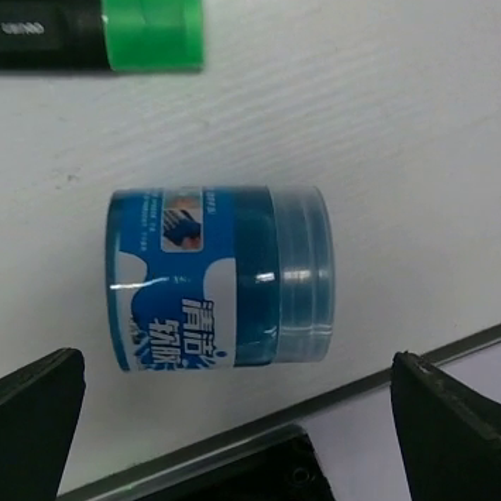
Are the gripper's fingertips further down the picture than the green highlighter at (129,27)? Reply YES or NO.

YES

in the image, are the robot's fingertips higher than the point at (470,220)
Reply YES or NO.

NO

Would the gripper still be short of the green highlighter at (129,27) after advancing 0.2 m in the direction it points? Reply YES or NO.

NO

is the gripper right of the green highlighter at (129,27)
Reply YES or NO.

YES

